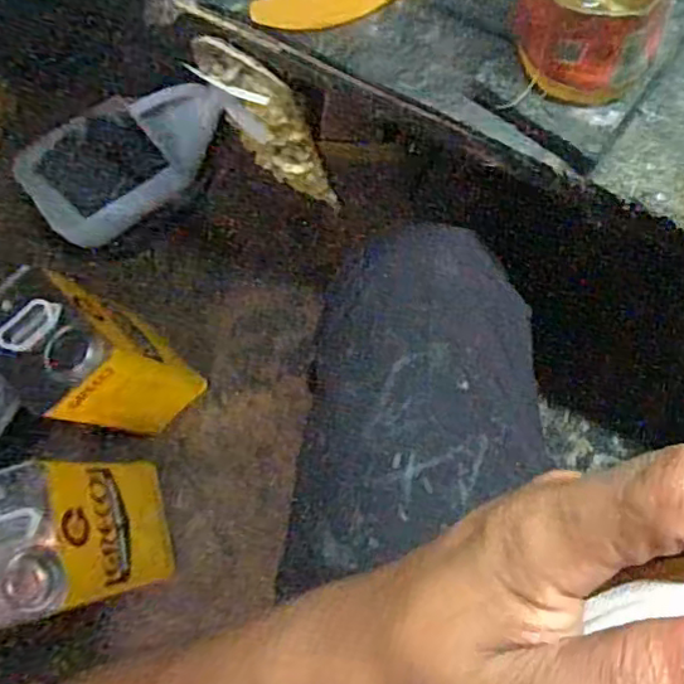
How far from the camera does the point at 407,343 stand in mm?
499

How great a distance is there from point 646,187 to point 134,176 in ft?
2.595

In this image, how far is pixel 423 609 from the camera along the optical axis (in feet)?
0.562

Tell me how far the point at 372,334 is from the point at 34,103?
2.029ft

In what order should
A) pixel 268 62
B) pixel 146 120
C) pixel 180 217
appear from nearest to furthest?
pixel 268 62 → pixel 146 120 → pixel 180 217

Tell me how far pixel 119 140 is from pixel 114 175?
0.157ft

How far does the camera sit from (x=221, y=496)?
3.737 feet

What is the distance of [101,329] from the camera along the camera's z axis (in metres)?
0.895

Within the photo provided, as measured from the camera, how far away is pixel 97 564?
0.922 metres

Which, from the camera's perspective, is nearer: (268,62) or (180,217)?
(268,62)

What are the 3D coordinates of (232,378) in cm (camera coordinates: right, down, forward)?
(-14.3, 5.1, 112.7)

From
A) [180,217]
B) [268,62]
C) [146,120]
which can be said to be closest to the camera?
[268,62]

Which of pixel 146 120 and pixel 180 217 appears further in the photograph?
pixel 180 217

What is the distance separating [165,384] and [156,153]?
31.1cm

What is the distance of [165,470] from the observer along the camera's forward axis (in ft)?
3.654

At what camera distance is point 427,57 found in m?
0.434

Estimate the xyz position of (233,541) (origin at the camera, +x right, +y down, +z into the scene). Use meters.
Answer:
(-0.138, 0.287, 1.117)

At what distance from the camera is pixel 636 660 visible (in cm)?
14.0

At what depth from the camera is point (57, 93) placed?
931 millimetres

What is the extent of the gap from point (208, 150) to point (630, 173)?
780mm

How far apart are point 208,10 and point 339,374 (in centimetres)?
25.6

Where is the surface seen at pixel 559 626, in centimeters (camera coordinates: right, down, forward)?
(5.2, 6.6, 16.0)
